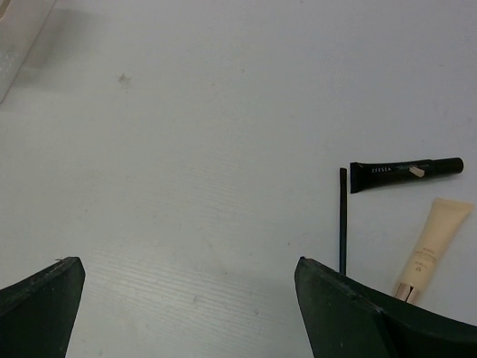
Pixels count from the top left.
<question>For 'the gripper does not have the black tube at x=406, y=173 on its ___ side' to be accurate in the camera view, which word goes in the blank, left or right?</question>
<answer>Left</answer>
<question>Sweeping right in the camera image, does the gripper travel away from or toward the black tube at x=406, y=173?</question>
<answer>Toward</answer>
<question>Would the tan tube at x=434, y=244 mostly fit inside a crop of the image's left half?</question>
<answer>No</answer>
